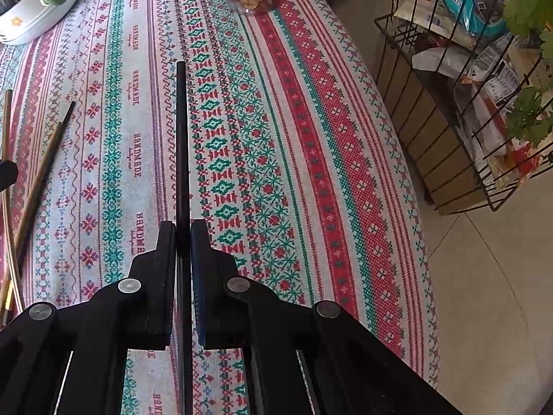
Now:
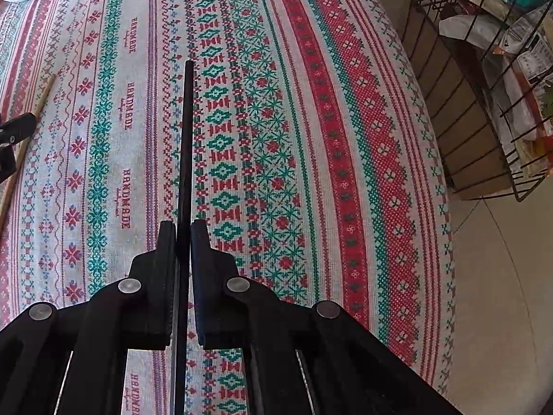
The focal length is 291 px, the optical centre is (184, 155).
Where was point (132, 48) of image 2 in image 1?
[136, 101]
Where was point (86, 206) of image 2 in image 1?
[102, 246]
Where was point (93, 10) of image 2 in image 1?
[94, 60]
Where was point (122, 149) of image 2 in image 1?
[134, 195]
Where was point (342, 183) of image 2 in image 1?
[328, 216]
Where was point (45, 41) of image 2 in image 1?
[47, 88]
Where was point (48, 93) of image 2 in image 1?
[55, 140]
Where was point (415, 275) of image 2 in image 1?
[395, 285]
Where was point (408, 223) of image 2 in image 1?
[385, 243]
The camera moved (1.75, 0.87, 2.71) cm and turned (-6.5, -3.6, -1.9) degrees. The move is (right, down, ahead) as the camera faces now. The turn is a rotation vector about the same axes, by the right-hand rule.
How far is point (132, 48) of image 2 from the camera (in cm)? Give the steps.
Match in image 1: (136, 101)
Lens distortion: too large to triangulate
Depth by eye: about 23.0 cm
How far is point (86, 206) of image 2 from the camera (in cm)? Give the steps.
Match in image 1: (102, 246)
Lens distortion: too large to triangulate
Depth by eye: about 20.1 cm
